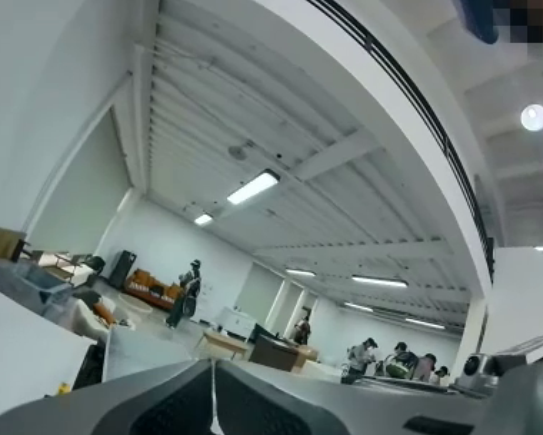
Input: Camera distance of the point at (97, 304)?
Output: Approximately 207 centimetres
Input: How far is the point at (42, 148) to the point at (30, 130)?
Output: Approximately 21 centimetres
Input: What depth does the camera see the point at (30, 130) at?
Output: Approximately 74 centimetres
